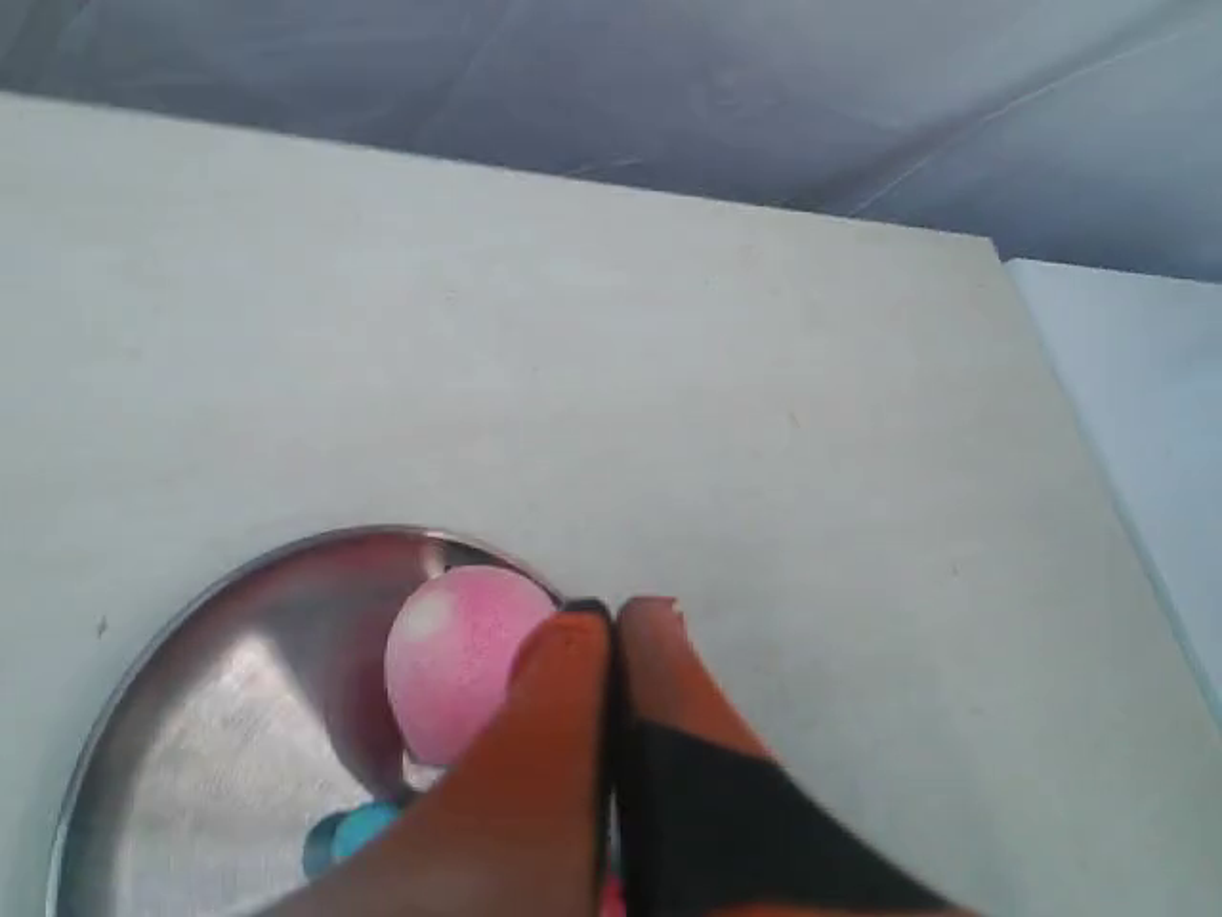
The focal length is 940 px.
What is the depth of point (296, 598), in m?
0.407
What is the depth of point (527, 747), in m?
0.081
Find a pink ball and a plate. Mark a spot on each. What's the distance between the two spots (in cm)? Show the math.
Pink ball: pixel (459, 660), depth ≈ 37.3 cm
Plate: pixel (228, 667), depth ≈ 38.3 cm
Offset across the image ≈ 9.5 cm
Depth offset = 38.3 - 37.3 = 1.0 cm
Straight-line distance = sqrt(offset across the image^2 + depth offset^2) = sqrt(9.5^2 + 1.0^2) = 9.6 cm
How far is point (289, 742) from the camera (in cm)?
38.6
